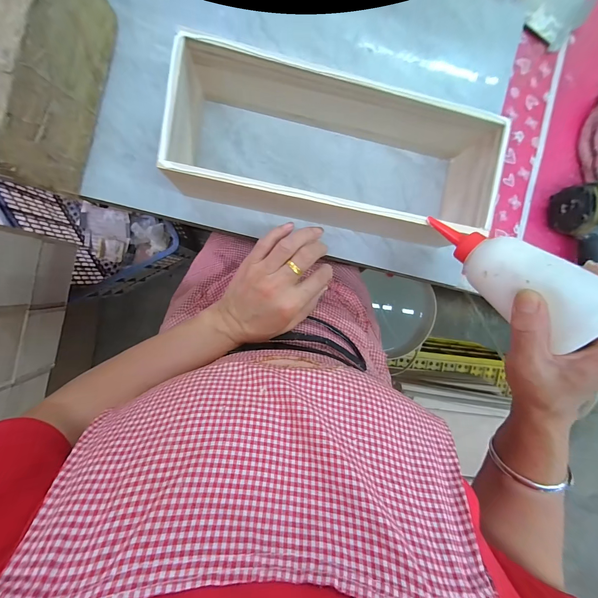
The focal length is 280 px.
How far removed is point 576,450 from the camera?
4.358 feet

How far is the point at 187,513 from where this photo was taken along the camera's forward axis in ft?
0.459

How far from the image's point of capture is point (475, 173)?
327 mm

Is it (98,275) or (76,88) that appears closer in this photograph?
(76,88)

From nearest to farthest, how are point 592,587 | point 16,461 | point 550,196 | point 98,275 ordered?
point 16,461 < point 550,196 < point 98,275 < point 592,587

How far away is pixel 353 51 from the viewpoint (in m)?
0.356

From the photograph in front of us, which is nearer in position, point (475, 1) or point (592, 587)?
point (475, 1)

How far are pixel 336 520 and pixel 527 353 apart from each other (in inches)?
7.30

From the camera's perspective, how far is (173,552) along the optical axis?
0.129 meters

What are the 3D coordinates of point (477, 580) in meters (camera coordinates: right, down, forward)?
(0.094, 0.149, 0.148)

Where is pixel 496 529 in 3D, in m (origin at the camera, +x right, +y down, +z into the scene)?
(0.191, 0.223, 0.271)

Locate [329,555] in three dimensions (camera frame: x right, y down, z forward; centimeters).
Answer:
(1.5, 12.9, 14.0)

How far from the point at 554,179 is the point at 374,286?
30.62 inches

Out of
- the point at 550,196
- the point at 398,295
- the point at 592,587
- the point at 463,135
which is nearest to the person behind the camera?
the point at 463,135

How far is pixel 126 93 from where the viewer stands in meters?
0.328

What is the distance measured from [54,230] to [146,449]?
98.8 cm

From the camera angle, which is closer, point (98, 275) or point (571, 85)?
point (571, 85)

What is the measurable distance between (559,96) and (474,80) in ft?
0.518

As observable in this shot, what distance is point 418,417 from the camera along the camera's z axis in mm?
211

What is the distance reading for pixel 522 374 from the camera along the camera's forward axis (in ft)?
0.728

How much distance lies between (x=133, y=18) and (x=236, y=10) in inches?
4.71

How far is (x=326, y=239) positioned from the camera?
1.218 ft

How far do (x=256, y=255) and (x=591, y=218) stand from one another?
43.8cm
